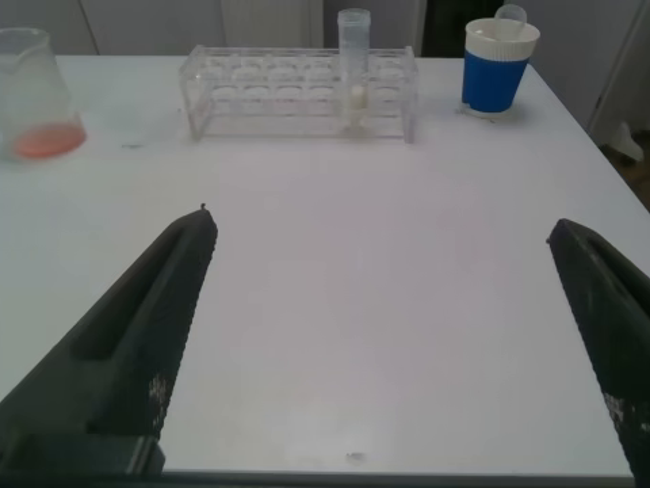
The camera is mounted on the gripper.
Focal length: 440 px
In this image, the depth of pixel (x=599, y=346) is roughly 9 centimetres.
From the lens, pixel (x=7, y=358) is about 29 centimetres away.
From pixel (x=519, y=233) to pixel (x=7, y=358) it is 38 centimetres.
Measured from the camera, the closer of pixel (x=500, y=92) and pixel (x=45, y=285) is pixel (x=45, y=285).
The camera is separated from pixel (x=532, y=206) by 38 centimetres.
